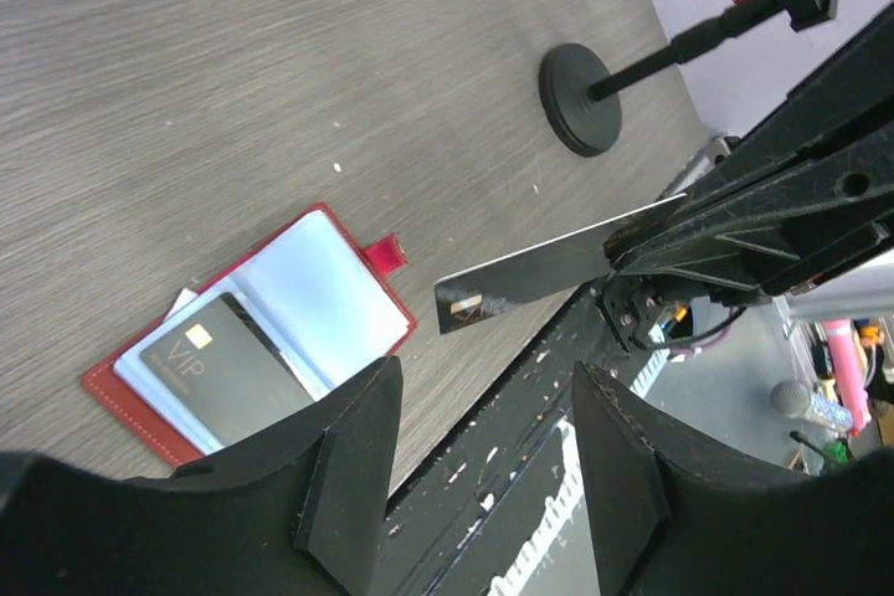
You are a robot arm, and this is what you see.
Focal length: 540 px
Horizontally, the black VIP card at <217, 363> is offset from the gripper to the left.
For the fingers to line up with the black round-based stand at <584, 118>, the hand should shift ninety millimetres right.
